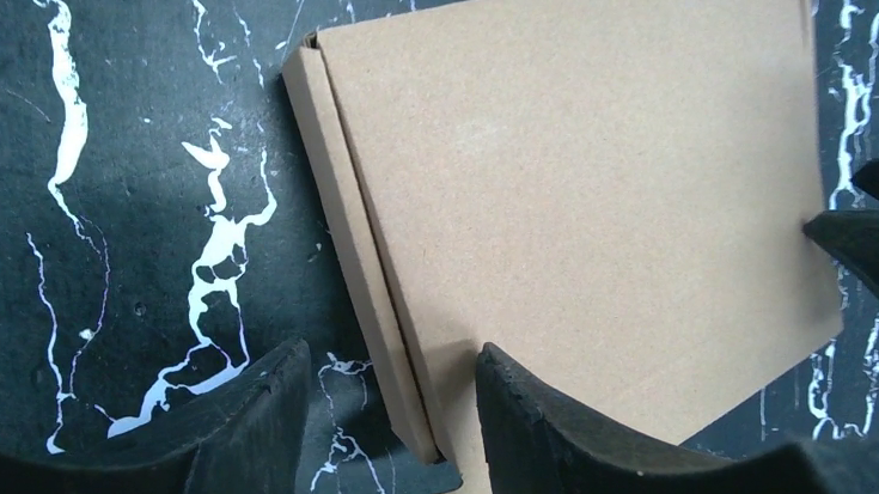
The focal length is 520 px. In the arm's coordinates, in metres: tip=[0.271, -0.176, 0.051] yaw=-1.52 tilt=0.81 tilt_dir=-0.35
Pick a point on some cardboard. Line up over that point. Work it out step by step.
Cardboard: at (561, 144)
Going straight down, the gripper lands at: (386, 351)
Offset right in the image ≈ 0.055 m
Offset up in the image ≈ 0.061 m
Image right, in the arm's axes = (cos(yaw), sin(yaw)) = (cos(-1.52), sin(-1.52)) = (0.051, -0.999)
Image up, in the arm's axes = (-sin(yaw), cos(yaw)) = (0.999, 0.051)
Move = offset right × image right + offset up × image up = 0.055 × (0.051, -0.999) + 0.061 × (0.999, 0.051) = (0.064, -0.052) m
Goal = tip + move = (0.271, -0.176) + (0.064, -0.052) = (0.335, -0.228) m
Length of the move = √(0.064² + (-0.052)²) = 0.082 m
Lined up before the move (within 0.02 m)? 0.082 ≥ 0.02, so no
